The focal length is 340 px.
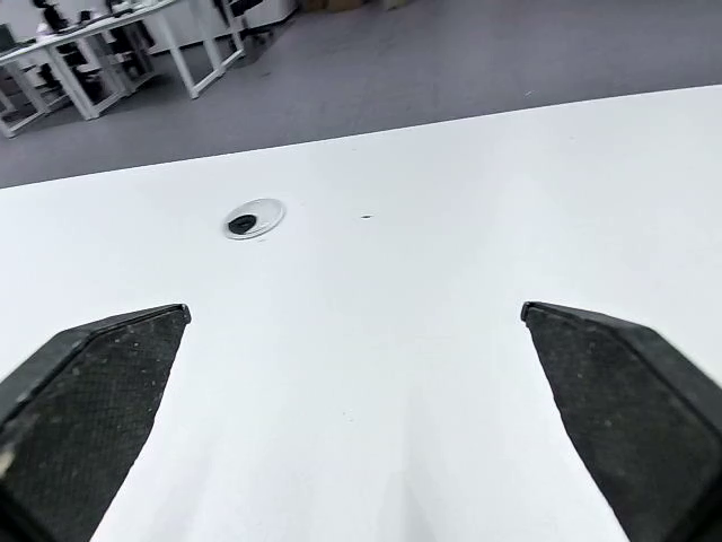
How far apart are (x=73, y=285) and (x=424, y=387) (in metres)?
0.368

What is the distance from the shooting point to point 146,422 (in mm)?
81

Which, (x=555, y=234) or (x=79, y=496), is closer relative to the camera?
(x=79, y=496)

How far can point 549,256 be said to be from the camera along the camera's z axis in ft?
0.772

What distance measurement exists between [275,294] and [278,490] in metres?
0.143

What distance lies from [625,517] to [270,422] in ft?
0.550

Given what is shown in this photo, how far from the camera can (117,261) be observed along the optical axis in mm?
361

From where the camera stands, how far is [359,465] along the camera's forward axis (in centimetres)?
16.9

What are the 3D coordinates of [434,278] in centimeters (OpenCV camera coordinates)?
(5.5, -1.0, 24.6)

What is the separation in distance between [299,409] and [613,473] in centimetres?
15.7

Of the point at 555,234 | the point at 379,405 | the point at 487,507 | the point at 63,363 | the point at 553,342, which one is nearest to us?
the point at 63,363

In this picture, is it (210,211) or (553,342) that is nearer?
(553,342)

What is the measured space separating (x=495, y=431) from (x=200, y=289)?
0.252 metres

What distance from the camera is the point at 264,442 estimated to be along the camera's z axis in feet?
0.613

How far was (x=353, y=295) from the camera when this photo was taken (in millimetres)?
252

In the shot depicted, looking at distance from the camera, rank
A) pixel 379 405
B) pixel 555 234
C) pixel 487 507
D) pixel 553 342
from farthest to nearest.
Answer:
pixel 555 234 → pixel 379 405 → pixel 487 507 → pixel 553 342

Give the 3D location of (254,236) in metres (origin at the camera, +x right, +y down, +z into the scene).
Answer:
(-0.102, -0.054, 0.336)

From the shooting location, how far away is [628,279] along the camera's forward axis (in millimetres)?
210

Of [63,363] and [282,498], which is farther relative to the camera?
[282,498]

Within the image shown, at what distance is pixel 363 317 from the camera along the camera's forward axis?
9.27 inches

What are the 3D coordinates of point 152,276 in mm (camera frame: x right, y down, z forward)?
(-197, -15, 329)

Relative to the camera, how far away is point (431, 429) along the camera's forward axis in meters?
0.174
